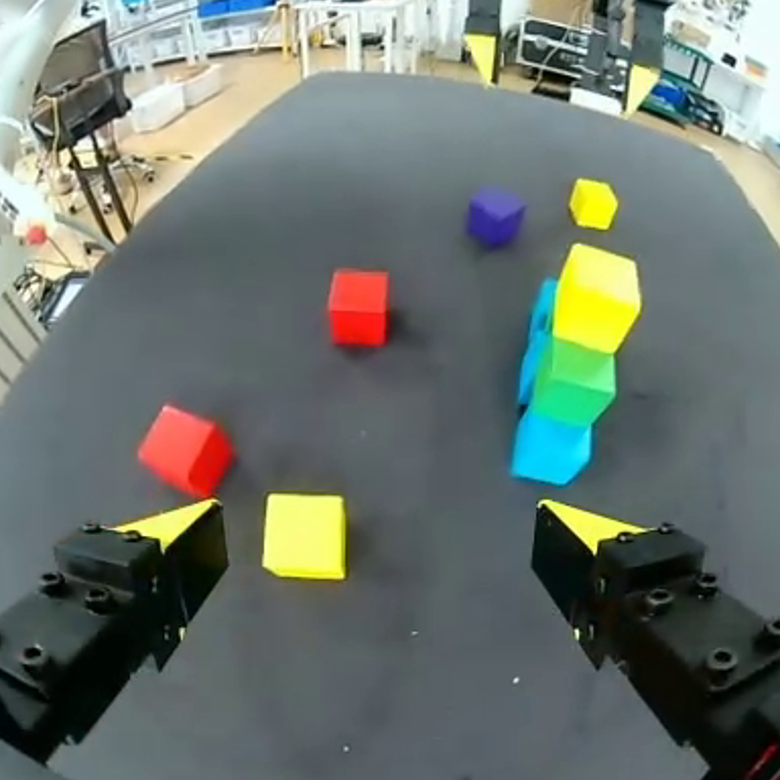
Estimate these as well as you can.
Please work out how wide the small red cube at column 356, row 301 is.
About 3.1 cm.
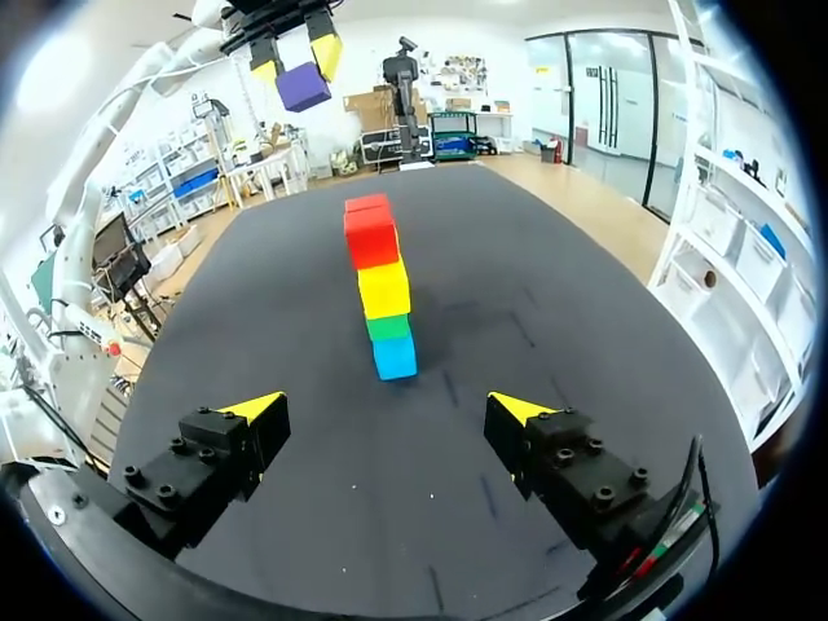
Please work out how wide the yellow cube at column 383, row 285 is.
About 3.0 cm.
